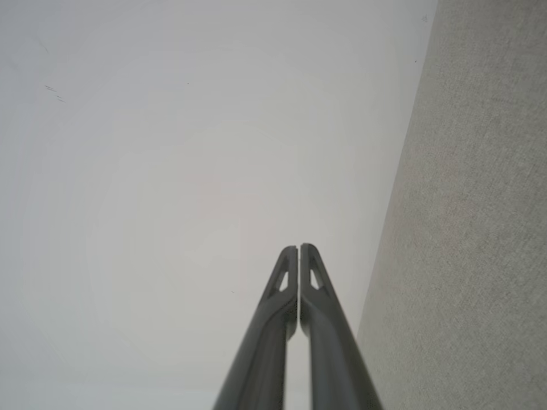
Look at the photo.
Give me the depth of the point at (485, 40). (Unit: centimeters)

20.1 centimetres

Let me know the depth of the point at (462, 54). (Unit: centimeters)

23.3 centimetres

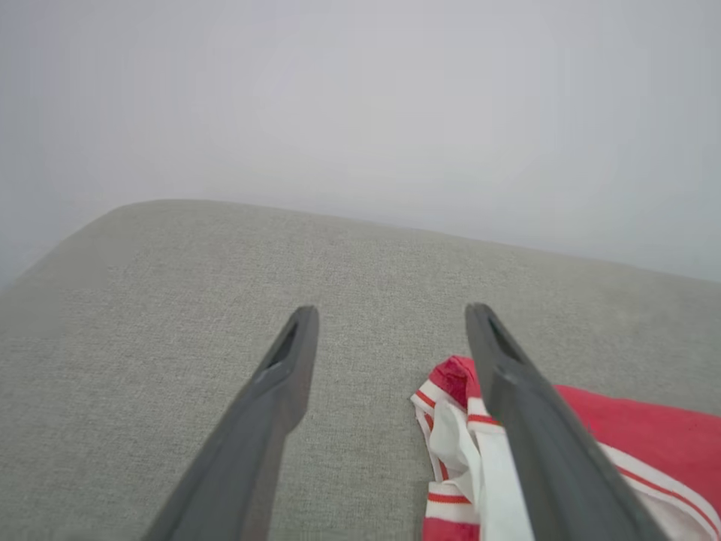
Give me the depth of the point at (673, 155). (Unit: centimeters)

52.4 centimetres

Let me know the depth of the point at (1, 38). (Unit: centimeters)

48.8 centimetres

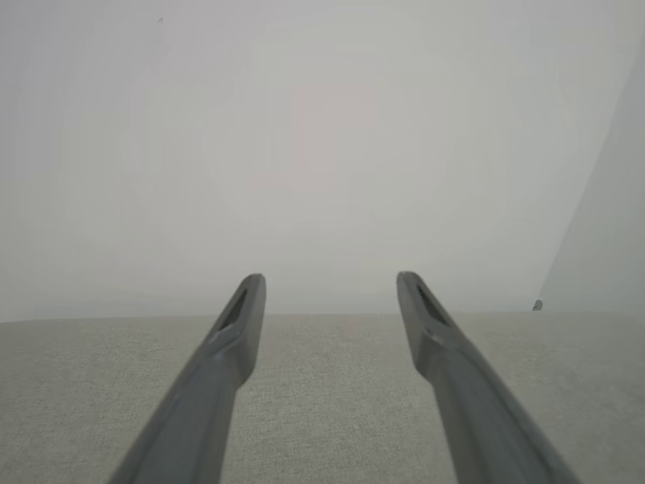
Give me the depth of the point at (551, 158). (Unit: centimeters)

61.5 centimetres

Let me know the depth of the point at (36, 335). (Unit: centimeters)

36.5 centimetres

